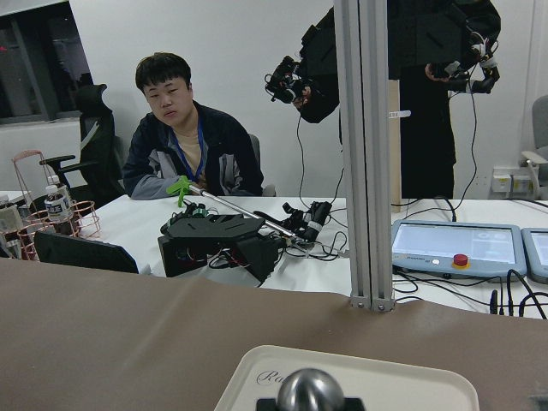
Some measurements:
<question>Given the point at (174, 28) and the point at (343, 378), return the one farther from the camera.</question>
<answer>The point at (174, 28).</answer>
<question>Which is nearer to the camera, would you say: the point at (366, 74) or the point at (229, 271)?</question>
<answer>The point at (366, 74).</answer>
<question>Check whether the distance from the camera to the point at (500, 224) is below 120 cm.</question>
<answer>Yes.</answer>
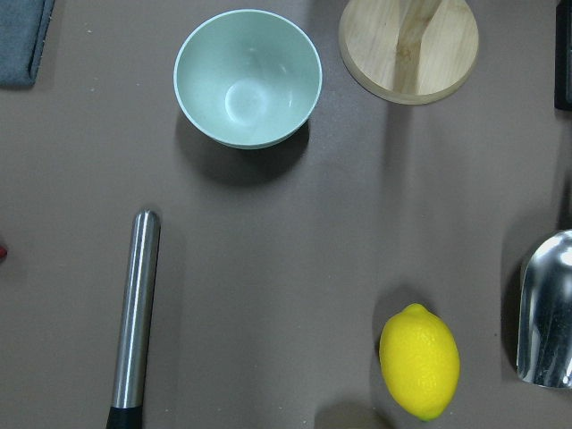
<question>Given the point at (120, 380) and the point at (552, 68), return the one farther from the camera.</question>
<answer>The point at (552, 68).</answer>
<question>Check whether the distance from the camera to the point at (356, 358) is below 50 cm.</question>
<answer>Yes.</answer>
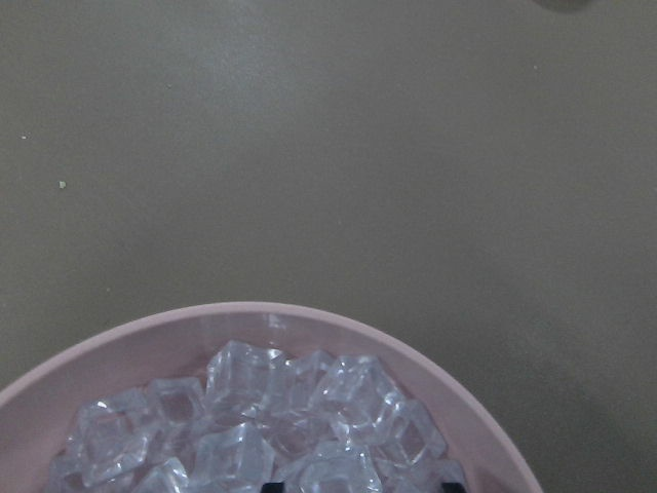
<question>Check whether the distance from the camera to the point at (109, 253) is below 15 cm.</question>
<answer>No.</answer>
